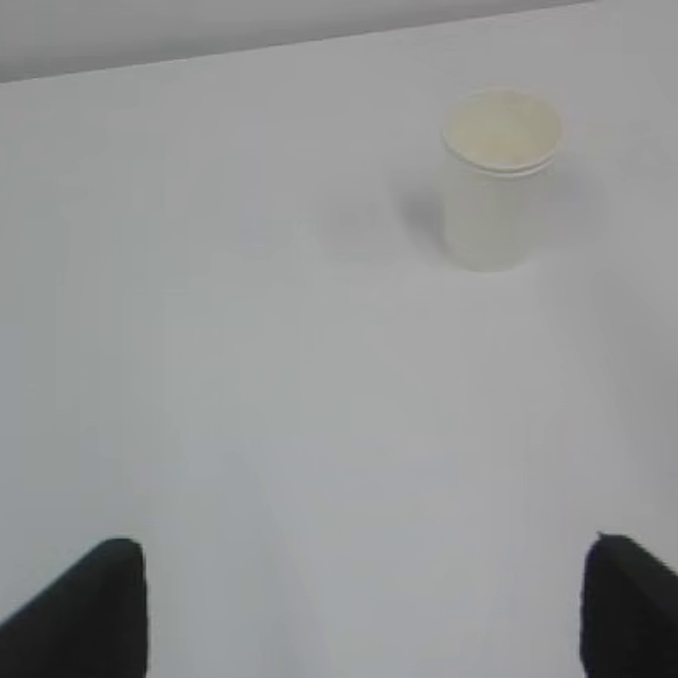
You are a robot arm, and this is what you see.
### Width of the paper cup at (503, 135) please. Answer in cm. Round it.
5

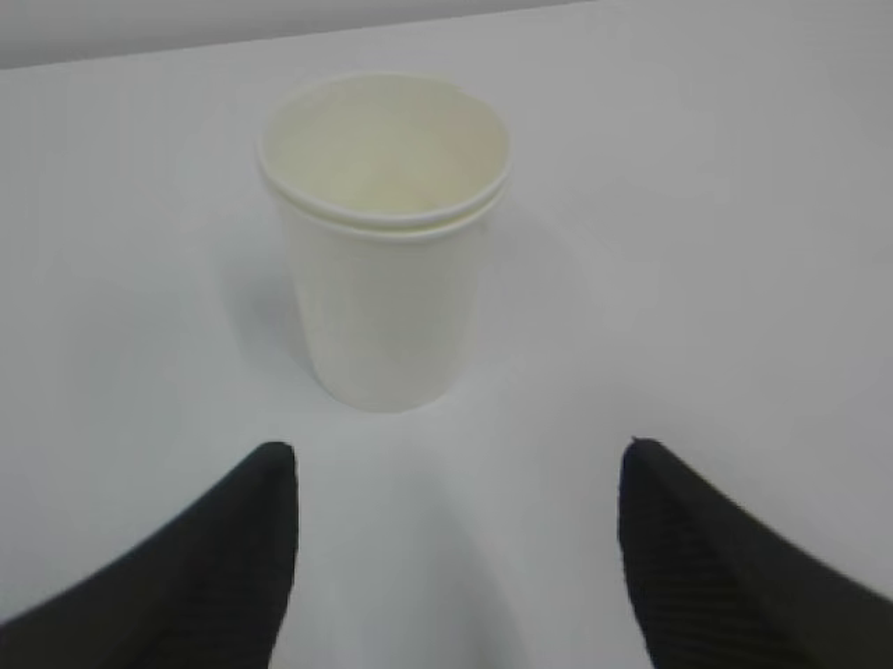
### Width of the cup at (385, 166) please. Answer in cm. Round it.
6

